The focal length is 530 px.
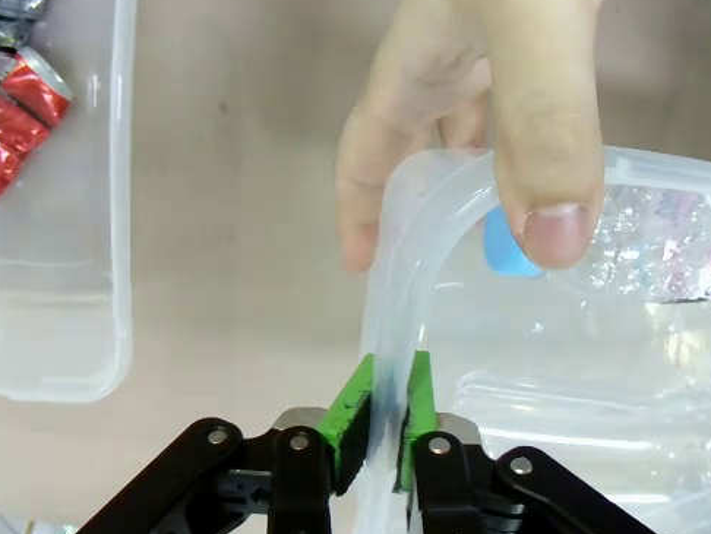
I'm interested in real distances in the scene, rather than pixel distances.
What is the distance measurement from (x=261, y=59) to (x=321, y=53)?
40 mm

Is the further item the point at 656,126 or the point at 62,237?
the point at 656,126

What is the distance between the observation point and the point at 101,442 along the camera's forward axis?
0.424 meters

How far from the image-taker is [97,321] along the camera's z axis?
379 millimetres

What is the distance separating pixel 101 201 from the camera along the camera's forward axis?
344mm

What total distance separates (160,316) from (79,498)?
24.1 cm

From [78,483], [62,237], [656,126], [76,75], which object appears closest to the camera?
[76,75]

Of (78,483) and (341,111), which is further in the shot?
(78,483)

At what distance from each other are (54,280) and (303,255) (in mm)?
194

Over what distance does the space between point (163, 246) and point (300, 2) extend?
0.195m

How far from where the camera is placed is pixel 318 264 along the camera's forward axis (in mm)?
388

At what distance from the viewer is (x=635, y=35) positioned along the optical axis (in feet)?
1.158

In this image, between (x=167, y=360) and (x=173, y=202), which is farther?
(x=167, y=360)

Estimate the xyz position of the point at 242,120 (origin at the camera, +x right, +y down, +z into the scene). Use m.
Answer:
(-0.076, -0.097, 0.340)

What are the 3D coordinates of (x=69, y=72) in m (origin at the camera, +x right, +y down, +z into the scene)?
(-0.194, -0.130, 0.306)

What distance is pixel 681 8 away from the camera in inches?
13.67

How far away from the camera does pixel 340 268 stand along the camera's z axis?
39.2 centimetres

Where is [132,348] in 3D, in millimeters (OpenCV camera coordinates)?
(-177, 65, 392)

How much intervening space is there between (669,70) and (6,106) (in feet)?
1.614

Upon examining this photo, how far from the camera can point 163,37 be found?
1.014ft

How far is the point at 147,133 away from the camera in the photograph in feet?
1.091

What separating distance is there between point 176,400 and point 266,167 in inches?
8.24

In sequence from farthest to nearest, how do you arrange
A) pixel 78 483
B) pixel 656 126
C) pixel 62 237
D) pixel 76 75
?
1. pixel 78 483
2. pixel 656 126
3. pixel 62 237
4. pixel 76 75
